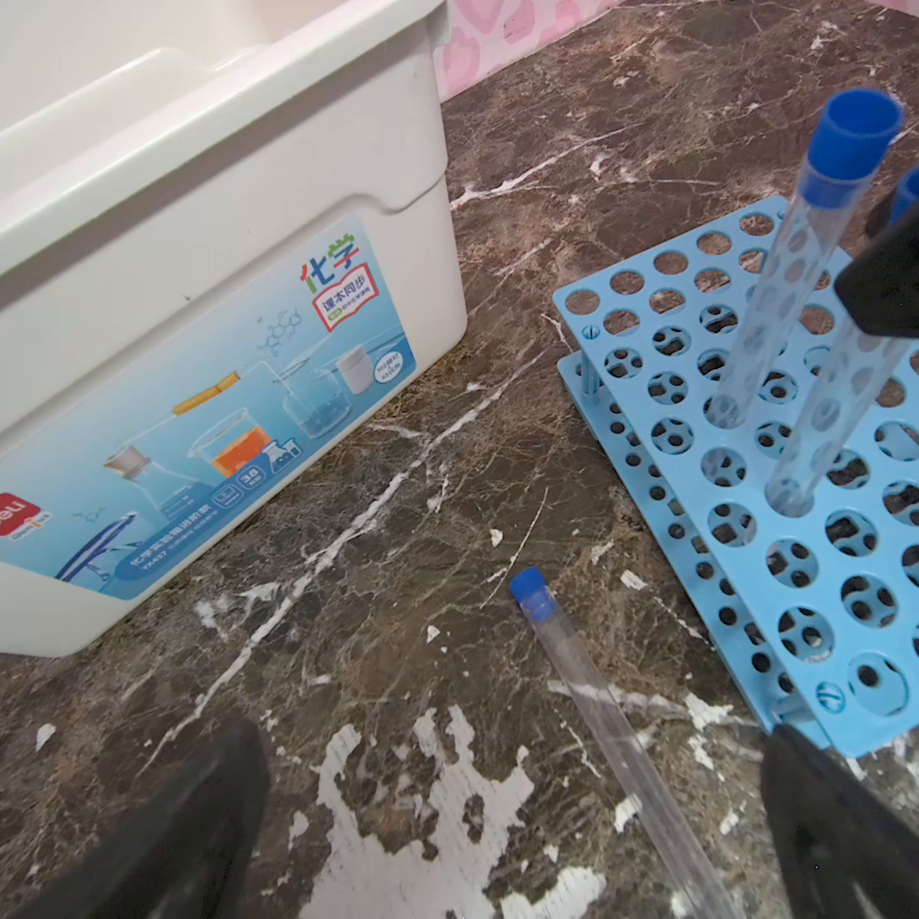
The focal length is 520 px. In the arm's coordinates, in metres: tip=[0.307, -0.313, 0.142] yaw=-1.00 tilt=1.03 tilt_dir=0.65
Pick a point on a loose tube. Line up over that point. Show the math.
Loose tube: pixel (611, 721)
Going straight down, the gripper lands at: (549, 780)
Gap right in the picture ≈ 0.026 m
Gap up in the picture ≈ 0.019 m
Picture right, in the arm's axes = (cos(yaw), sin(yaw)) = (cos(-1.00), sin(-1.00)) = (0.540, -0.841)
Picture up, in the arm's axes = (-sin(yaw), cos(yaw)) = (0.841, 0.540)
Move = gap right × picture right + gap up × picture up = 0.026 × (0.540, -0.841) + 0.019 × (0.841, 0.540) = (0.030, -0.012) m
Goal = tip + move = (0.307, -0.313) + (0.030, -0.012) = (0.337, -0.325) m
Distance to move = √(0.030² + (-0.012)²) = 0.032 m
Lined up to begin with (within 0.02 m)? 0.032 ≥ 0.02, so no
